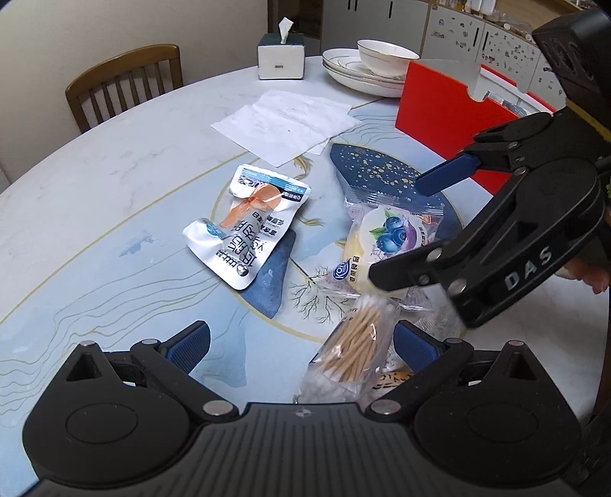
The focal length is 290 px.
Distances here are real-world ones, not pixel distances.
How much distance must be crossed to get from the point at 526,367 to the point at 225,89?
0.553 metres

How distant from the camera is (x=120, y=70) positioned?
2.373ft

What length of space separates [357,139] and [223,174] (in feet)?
0.584

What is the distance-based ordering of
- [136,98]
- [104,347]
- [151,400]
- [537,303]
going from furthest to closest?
1. [136,98]
2. [537,303]
3. [104,347]
4. [151,400]

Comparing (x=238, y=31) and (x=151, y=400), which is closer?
(x=151, y=400)

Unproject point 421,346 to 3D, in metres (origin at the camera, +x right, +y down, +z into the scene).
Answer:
(0.047, 0.036, 0.102)

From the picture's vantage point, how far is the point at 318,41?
2171 millimetres

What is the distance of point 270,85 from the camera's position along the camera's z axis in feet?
1.505

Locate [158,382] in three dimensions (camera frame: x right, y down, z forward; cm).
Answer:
(-3.9, 3.5, 6.6)

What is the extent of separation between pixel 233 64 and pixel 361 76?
3.313 feet

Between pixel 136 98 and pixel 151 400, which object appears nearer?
pixel 151 400

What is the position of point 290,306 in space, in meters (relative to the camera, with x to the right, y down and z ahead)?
(-0.009, 0.037, 0.209)

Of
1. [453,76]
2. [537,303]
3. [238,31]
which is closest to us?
[537,303]

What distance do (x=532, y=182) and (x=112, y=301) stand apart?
0.957 ft

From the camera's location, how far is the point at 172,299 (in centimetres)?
20.7

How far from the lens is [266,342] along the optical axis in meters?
0.191

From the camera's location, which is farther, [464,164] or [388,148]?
[388,148]

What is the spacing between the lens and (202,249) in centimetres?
21.6

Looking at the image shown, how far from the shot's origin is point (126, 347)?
0.180 meters

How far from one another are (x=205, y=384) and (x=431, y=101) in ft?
1.288

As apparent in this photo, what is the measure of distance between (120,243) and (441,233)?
0.313 metres

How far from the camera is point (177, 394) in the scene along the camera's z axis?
0.201ft

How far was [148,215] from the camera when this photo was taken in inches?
10.18
